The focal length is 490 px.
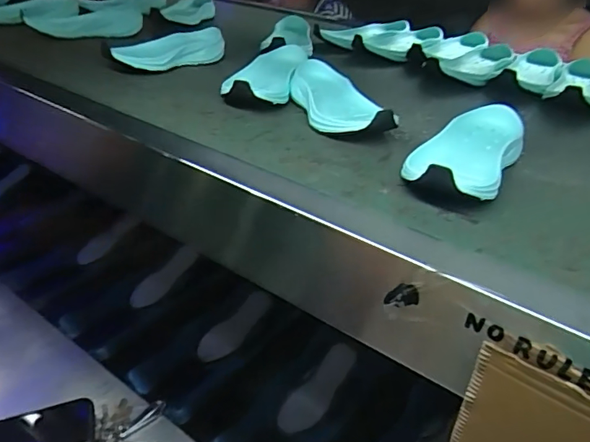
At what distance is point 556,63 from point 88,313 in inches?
36.13

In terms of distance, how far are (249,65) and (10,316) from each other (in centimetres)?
57.7

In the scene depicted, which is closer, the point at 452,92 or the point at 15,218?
the point at 452,92

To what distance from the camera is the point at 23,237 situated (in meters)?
1.099

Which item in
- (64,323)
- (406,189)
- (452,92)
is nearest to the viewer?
(406,189)

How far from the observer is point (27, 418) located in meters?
0.649

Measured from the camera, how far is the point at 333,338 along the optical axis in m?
0.843

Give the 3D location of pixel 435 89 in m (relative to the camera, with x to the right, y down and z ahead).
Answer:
(0.206, -0.193, 0.722)

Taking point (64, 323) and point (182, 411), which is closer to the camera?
point (182, 411)

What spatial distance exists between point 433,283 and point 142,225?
857 millimetres

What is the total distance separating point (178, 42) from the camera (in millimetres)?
725

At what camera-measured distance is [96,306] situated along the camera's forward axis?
0.932 m

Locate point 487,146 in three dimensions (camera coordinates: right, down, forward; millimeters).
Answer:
(189, -73, 487)

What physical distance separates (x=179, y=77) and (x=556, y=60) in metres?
0.593

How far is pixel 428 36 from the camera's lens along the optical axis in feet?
2.950

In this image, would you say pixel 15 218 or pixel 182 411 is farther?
pixel 15 218

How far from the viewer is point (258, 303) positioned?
884mm

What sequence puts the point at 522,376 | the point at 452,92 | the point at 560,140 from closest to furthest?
the point at 522,376 < the point at 560,140 < the point at 452,92

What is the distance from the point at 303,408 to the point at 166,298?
0.342 metres

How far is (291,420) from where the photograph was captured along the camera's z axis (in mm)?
754

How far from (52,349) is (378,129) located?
0.618 meters

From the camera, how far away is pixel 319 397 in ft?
2.503

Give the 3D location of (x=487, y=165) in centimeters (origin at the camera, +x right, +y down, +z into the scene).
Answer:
(17.6, -5.1, 45.4)
